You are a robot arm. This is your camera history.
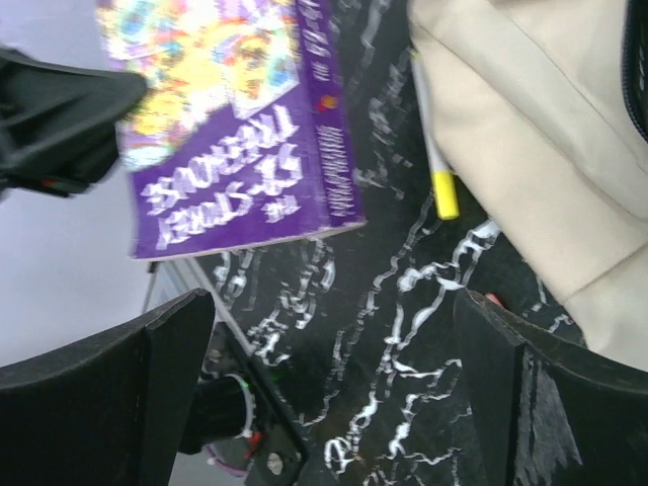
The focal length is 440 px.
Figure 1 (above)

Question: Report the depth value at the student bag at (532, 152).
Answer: Roughly 23 centimeters.

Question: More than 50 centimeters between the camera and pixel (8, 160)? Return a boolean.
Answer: False

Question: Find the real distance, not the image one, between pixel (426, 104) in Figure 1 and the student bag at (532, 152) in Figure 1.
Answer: Roughly 9 centimeters.

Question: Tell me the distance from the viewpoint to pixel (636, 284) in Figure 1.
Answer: Roughly 18 centimeters.

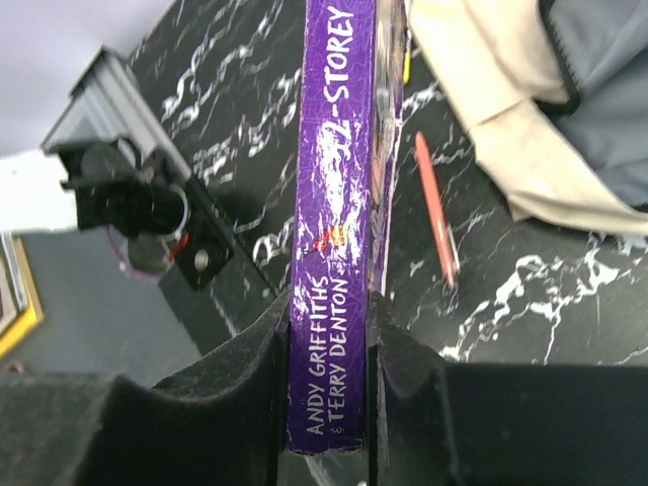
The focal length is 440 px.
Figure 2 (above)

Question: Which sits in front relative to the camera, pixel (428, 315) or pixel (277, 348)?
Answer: Pixel (277, 348).

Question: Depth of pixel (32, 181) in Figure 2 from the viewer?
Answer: Roughly 40 centimeters.

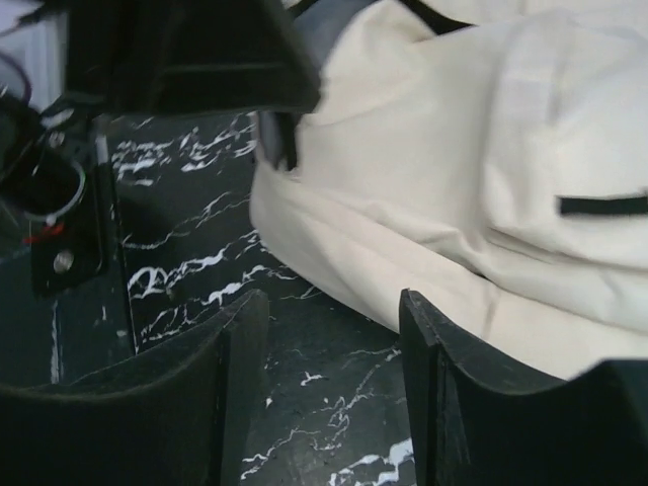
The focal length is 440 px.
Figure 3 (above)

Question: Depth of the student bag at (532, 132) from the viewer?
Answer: Roughly 24 centimeters.

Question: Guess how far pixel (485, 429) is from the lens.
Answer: Roughly 6 centimeters.

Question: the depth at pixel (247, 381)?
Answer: Roughly 12 centimeters.

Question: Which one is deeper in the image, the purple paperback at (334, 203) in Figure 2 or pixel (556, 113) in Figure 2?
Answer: Pixel (556, 113) in Figure 2.

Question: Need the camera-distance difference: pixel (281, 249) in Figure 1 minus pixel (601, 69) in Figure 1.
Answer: Roughly 25 centimeters.

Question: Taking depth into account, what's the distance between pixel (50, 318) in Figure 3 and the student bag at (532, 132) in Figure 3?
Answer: Roughly 41 centimeters.

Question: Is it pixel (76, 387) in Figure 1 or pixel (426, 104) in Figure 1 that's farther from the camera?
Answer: Pixel (426, 104) in Figure 1.

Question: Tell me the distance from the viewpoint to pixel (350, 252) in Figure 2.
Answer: Roughly 11 centimeters.

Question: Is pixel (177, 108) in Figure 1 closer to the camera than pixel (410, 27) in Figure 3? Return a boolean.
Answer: True

